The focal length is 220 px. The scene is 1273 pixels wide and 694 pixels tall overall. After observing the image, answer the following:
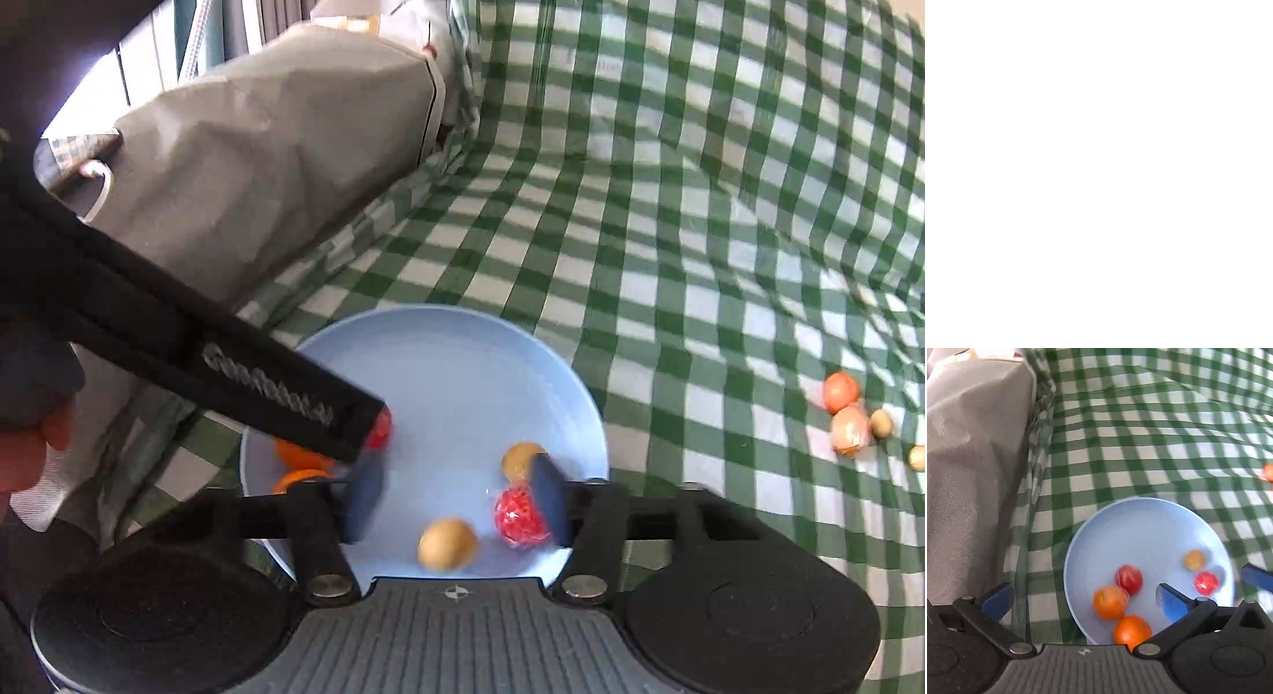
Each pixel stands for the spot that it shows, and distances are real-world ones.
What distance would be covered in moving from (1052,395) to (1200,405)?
13.09 inches

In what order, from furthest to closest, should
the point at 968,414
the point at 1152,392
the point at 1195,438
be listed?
1. the point at 1152,392
2. the point at 1195,438
3. the point at 968,414

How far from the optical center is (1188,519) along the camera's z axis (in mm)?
265

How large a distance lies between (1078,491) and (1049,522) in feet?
0.20

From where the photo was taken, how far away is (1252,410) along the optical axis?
1.540 ft

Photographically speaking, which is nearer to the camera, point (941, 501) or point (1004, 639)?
point (1004, 639)

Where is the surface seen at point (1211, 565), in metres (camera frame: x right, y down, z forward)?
(0.139, 0.052, 0.241)

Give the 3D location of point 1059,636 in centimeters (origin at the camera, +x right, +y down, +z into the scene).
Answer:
(-4.1, 12.1, 20.4)

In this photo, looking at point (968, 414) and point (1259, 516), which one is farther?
point (1259, 516)

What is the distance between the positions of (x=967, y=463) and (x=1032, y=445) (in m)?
0.16

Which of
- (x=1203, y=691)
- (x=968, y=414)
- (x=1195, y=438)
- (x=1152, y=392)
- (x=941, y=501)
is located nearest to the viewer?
(x=1203, y=691)

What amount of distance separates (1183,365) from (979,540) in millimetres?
565

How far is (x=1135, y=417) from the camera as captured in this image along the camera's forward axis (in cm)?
41.2

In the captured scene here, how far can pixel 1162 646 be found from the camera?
61 mm

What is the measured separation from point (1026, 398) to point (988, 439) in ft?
0.47

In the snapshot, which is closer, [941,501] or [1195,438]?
[941,501]

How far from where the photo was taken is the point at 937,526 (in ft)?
0.46

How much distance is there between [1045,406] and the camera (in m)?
0.39

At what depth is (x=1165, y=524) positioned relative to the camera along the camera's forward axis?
0.27m

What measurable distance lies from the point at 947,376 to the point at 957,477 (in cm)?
21.2

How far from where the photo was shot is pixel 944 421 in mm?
172

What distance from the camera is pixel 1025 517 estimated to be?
25.9cm

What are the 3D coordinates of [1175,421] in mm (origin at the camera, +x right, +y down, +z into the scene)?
(163, -215, 414)
